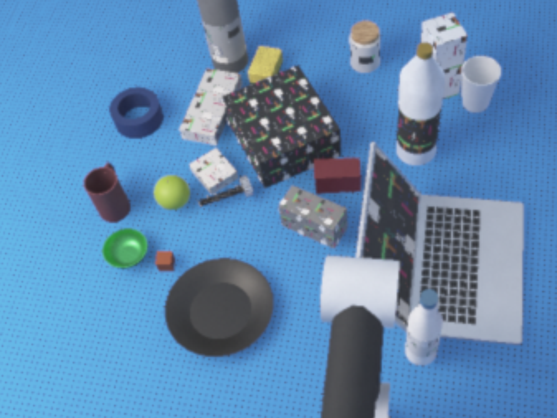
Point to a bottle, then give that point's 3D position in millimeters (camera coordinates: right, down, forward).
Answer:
[420, 108], at (282, -199, 1543)

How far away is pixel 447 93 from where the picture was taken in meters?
1.780

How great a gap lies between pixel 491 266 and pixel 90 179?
2.788 ft

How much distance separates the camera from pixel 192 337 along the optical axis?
4.982 ft

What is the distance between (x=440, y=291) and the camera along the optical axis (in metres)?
1.515

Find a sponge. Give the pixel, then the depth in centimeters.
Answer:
(265,63), 185.4 centimeters

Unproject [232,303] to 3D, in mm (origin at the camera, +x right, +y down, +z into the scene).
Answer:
(-93, 190, 1558)

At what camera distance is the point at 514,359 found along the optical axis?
143.7 centimetres

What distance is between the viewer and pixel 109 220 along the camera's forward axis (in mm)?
1692

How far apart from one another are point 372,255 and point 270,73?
606 mm

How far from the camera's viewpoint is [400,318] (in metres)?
1.459

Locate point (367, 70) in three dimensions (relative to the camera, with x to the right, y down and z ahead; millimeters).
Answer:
(211, -327, 1847)

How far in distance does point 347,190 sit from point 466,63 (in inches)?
15.29

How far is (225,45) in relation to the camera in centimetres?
181.9

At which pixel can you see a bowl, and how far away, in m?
(124, 248), 1.655 m

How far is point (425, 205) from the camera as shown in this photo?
1.629 m
